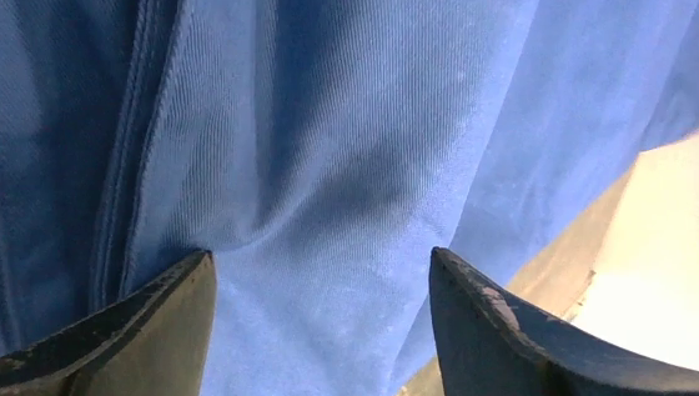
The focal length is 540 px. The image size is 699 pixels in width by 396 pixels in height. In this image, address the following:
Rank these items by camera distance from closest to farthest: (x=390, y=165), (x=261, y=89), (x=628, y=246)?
(x=261, y=89), (x=390, y=165), (x=628, y=246)

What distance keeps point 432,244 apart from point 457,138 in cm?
4.3

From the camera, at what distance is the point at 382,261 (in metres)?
0.172

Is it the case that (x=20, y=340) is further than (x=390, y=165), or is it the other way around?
(x=390, y=165)

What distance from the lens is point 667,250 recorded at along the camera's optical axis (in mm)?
704

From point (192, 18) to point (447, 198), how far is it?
0.098m

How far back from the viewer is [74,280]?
4.78 inches

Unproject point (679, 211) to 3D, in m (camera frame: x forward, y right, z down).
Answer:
(0.681, 0.407, 0.017)

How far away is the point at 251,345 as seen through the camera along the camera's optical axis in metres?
0.171

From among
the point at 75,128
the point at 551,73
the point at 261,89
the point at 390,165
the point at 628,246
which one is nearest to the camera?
the point at 75,128

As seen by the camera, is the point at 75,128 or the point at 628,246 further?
the point at 628,246

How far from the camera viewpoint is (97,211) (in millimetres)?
117

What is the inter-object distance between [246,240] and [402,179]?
0.157 ft

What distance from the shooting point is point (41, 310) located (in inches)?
4.62

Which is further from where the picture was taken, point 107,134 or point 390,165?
point 390,165

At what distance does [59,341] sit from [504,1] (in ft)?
0.407

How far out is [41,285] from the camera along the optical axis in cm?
11.5

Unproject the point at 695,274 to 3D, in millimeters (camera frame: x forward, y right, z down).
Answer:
(691, 433, 95)

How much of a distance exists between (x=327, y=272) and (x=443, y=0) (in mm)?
86

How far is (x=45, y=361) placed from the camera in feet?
0.239

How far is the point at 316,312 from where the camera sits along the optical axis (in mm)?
177

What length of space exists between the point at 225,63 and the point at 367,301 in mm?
99

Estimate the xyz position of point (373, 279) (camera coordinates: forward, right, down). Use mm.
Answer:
(175, 8, 26)
